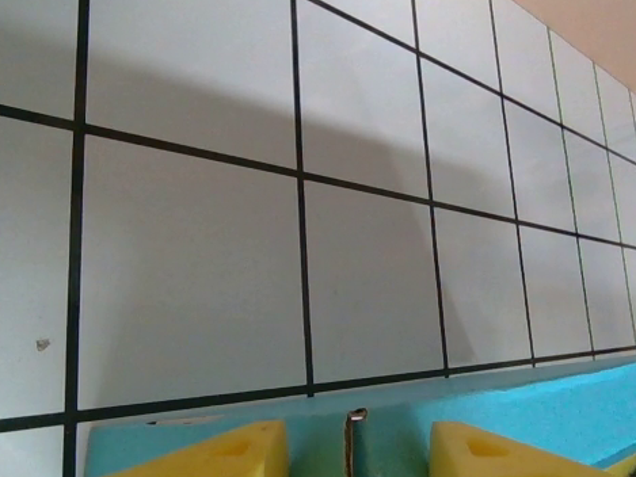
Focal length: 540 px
What depth would a depth sensor at the camera report for the teal wall seen at (555, 397)? Use inches.
4.9
What depth would a depth sensor at the camera report for the point at (347, 140)? Use inches.
11.2
What depth would a depth sensor at the camera report for the point at (395, 298)? Use inches.
11.3
What depth would a depth sensor at the camera report for the point at (113, 98)? Use inches.
8.2
What depth would a depth sensor at the camera report for the point at (25, 460)? Use inches.
6.6
What depth would a depth sensor at the camera report for the point at (254, 183)? Use inches.
9.5
How far off is the point at (267, 194) from whoever took this picture? Use inches.
9.6
